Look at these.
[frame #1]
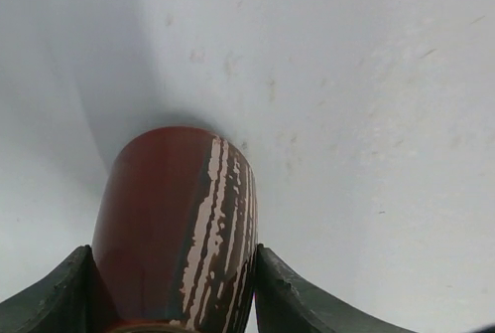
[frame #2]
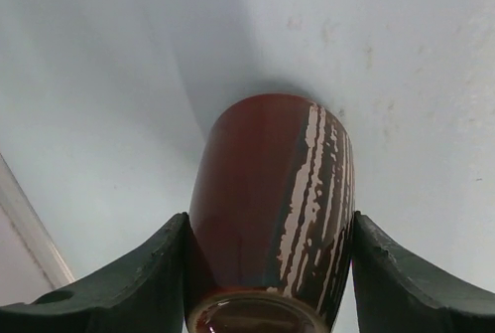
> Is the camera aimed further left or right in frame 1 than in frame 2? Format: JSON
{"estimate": "right"}
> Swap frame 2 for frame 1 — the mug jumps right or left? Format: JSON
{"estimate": "left"}
